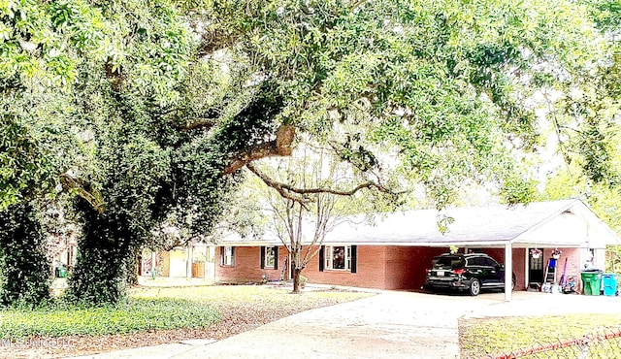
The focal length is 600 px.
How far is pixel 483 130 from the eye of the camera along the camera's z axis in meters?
9.12

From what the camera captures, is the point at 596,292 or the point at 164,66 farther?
the point at 596,292

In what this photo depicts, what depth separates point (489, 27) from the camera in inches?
355

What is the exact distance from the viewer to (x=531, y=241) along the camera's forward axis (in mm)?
19906

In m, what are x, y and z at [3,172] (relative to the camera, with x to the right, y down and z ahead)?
(-5.20, -0.12, 10.17)

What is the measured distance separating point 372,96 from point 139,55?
481 cm

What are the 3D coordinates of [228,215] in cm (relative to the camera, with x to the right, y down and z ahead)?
(-286, 127, 2095)

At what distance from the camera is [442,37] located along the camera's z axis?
973 cm

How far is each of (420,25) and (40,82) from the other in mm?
6719

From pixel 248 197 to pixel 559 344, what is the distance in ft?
65.0

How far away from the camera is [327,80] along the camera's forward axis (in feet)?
29.9

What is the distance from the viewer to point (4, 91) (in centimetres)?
1051

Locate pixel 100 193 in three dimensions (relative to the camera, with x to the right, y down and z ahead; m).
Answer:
(-4.75, 0.32, 13.58)

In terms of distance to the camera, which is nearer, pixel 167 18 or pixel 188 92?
pixel 167 18

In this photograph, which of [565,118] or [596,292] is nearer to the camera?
[565,118]

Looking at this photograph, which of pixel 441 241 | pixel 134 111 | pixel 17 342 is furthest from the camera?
pixel 441 241

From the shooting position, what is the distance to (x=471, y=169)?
9.39 metres

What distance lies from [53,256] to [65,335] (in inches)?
488

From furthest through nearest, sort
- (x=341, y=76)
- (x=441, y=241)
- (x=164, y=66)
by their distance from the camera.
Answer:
(x=441, y=241) → (x=341, y=76) → (x=164, y=66)

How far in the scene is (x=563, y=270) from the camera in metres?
24.8

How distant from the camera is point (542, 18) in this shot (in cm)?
938

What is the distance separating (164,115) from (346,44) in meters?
6.23

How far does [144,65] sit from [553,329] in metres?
10.0
